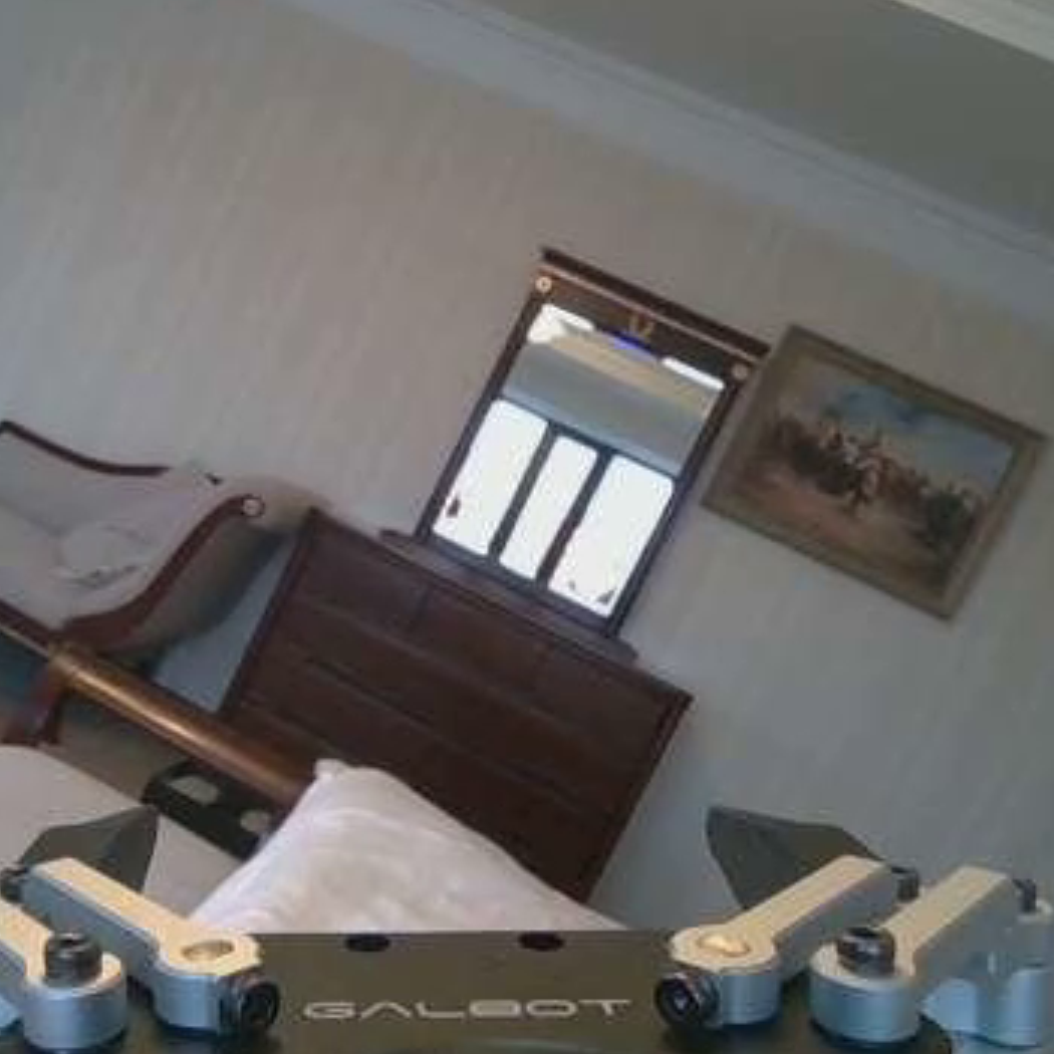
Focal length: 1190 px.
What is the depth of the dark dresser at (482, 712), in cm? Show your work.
Real size ≈ 113.1 cm
Opposite edges: (271, 608), (641, 791)
Size in the image = √((641 - 271)² + (791 - 608)²) = 413 px
Depth = focal length × real size / size in the image = 1190 × 113.1 / 413 = 325.9 cm
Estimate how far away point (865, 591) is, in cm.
354.3
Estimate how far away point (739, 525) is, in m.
3.60
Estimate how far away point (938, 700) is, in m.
3.51
